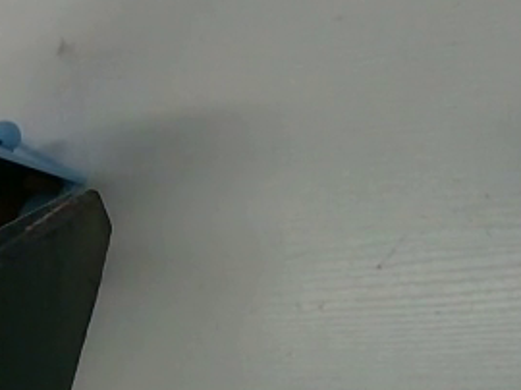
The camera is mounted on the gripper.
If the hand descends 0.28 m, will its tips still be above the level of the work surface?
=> nope
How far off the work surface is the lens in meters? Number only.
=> 0.355
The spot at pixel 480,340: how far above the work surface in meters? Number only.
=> 0.000
